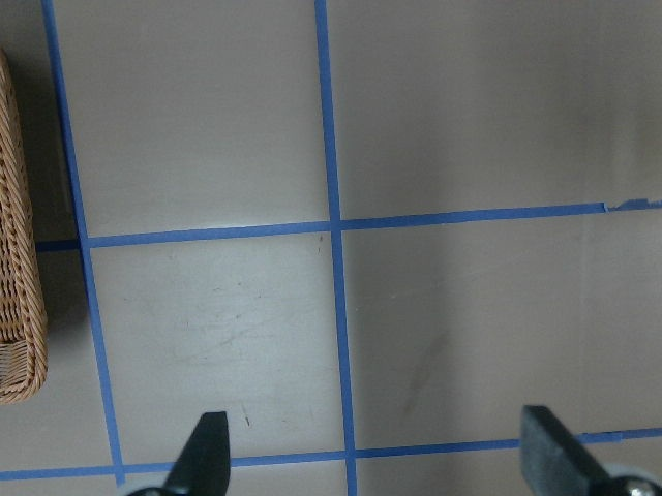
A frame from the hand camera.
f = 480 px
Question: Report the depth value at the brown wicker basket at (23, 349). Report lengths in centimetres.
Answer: ~42.5 centimeters

